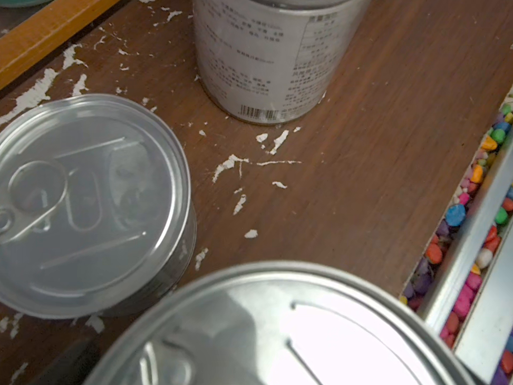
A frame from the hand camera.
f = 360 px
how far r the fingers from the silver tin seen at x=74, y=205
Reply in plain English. The Euclidean distance from the gripper fingertips to the silver tin seen at x=74, y=205 is 7.6 centimeters.
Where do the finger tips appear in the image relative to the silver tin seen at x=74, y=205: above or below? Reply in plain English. The finger tips appear below the silver tin seen at x=74, y=205 in the image.
